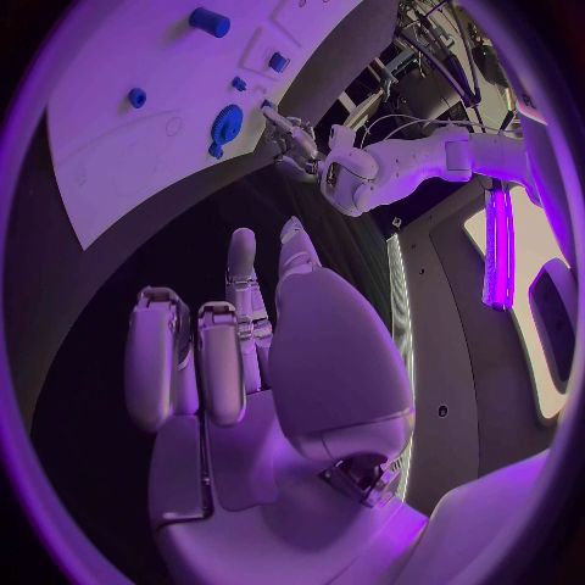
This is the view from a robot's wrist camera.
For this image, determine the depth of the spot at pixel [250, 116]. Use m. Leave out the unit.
0.24
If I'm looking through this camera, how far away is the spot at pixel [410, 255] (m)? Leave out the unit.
2.12
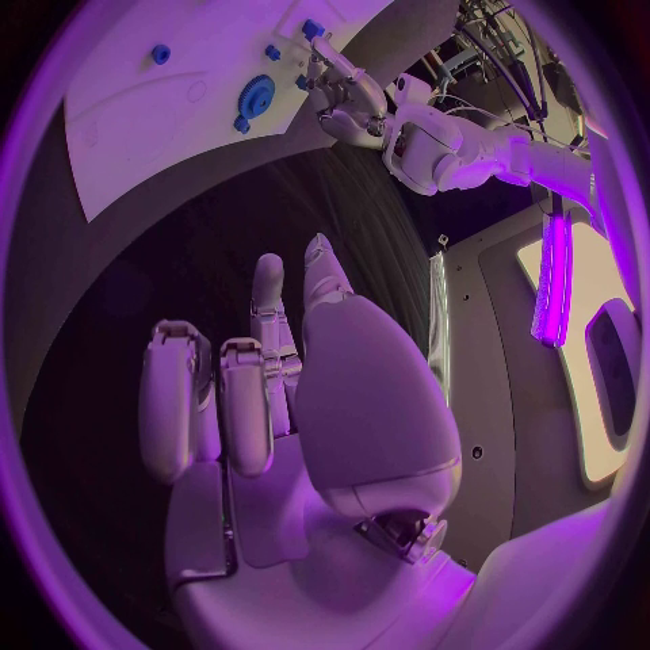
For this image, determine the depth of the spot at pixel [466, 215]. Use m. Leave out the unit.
2.14
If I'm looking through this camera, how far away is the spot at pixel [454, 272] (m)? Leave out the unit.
2.18
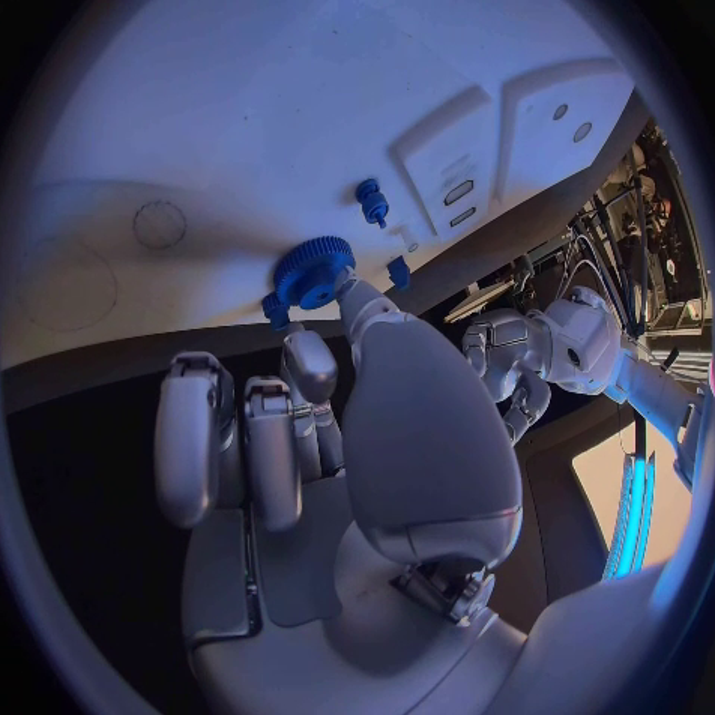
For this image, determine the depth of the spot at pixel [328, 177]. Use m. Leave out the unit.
0.08
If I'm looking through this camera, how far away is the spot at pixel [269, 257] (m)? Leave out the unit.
0.11
